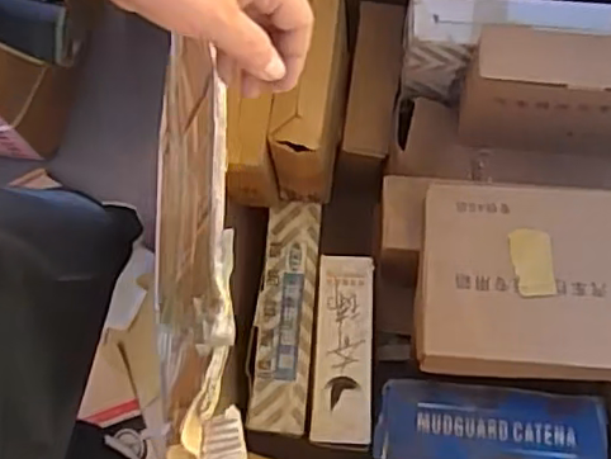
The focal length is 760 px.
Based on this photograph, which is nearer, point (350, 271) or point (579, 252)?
point (579, 252)

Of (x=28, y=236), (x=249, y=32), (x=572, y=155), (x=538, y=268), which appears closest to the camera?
(x=249, y=32)

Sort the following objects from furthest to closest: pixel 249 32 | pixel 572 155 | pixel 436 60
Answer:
pixel 572 155 > pixel 436 60 > pixel 249 32

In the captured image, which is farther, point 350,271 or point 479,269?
point 350,271

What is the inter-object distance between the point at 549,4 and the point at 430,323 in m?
0.454

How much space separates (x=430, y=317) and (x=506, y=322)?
0.294ft

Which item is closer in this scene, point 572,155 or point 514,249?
point 514,249

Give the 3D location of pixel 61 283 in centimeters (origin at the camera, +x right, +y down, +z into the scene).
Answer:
(-22.2, 4.9, 69.9)

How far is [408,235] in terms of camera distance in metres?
1.015

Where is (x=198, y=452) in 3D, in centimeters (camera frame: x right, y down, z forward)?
(-6.5, 13.5, 47.5)

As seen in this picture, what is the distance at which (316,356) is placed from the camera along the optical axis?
106.6cm

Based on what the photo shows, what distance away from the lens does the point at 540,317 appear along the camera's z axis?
3.000 ft

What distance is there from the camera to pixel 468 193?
96.3cm

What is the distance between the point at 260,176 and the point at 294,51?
0.573 m

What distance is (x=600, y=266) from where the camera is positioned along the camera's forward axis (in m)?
0.925

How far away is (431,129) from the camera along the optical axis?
3.596ft

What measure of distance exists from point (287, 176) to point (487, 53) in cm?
31.8

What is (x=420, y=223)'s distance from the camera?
3.310 feet

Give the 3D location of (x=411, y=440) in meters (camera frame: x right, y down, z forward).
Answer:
(0.139, 0.276, 1.017)

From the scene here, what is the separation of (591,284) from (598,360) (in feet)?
0.294

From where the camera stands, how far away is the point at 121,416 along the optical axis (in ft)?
3.935

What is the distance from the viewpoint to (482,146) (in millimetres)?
1102

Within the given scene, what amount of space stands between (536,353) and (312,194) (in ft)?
1.246
